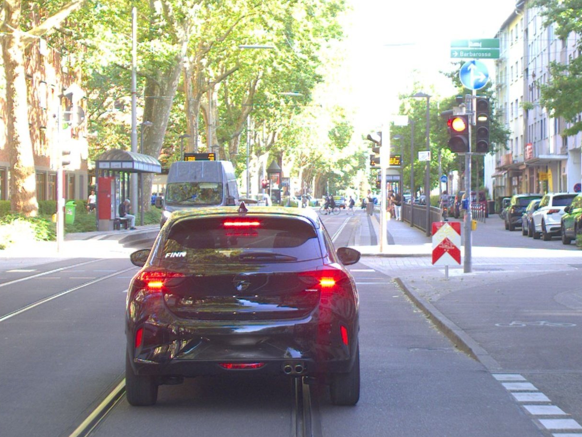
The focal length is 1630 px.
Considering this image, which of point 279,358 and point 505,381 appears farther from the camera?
point 505,381

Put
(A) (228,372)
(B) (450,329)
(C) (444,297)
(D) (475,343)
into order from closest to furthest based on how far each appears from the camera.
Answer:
1. (A) (228,372)
2. (D) (475,343)
3. (B) (450,329)
4. (C) (444,297)

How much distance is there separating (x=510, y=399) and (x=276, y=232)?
7.66 ft

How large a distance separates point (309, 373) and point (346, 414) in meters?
0.41

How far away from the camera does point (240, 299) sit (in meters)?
11.2

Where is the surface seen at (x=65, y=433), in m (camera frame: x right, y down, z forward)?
(-1.47, 1.39, 10.67)

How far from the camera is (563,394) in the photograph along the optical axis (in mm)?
12742

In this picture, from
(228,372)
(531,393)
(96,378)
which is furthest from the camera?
(96,378)

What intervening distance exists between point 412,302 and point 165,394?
40.8ft

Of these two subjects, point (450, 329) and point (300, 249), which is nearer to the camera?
point (300, 249)

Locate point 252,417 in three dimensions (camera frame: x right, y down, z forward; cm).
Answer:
(-27, 136, 1126)

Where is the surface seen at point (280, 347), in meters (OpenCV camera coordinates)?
(-0.07, 0.86, 11.04)

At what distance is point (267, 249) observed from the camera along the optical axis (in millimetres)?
11412

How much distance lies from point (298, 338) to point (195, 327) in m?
0.70

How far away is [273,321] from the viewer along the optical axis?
36.3ft

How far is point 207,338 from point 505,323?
8.12 m

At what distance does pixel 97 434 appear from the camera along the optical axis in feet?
35.1

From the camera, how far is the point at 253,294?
11137 millimetres

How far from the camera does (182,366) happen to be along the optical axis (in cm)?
1109

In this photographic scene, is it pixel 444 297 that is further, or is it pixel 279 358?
pixel 444 297

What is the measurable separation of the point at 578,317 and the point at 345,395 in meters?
8.05

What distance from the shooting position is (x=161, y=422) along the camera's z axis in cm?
1102

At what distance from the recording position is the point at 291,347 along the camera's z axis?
11.0 metres
